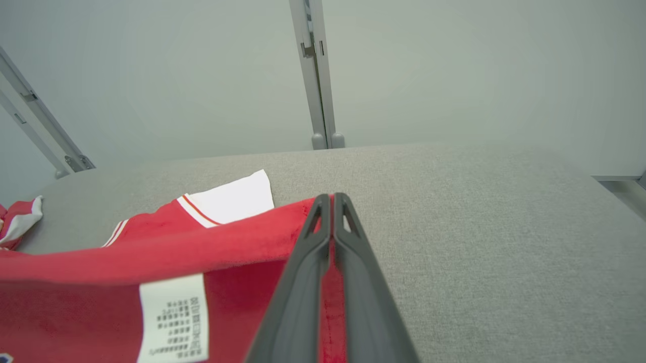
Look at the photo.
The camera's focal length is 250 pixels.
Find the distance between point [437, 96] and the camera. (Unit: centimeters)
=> 68 cm
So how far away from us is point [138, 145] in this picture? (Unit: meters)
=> 0.93 m
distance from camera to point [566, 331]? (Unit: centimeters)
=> 19 cm
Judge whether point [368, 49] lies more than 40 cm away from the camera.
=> yes
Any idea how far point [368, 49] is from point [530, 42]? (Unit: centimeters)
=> 38 cm
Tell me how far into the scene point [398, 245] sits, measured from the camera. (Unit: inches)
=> 11 in
